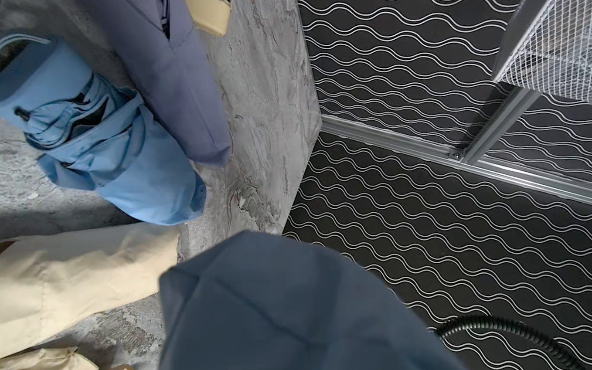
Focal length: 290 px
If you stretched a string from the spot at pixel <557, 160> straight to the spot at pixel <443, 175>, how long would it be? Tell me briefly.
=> 232 mm or so.
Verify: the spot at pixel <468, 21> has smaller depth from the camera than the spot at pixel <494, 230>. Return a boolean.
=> True
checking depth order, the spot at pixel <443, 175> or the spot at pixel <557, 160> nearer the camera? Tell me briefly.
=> Going with the spot at pixel <557, 160>.
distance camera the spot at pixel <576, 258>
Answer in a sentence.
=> It's 677 mm away.
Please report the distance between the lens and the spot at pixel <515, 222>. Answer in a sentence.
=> That's 727 mm.
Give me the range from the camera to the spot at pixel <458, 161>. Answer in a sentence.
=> The spot at pixel <458, 161> sits about 782 mm away.
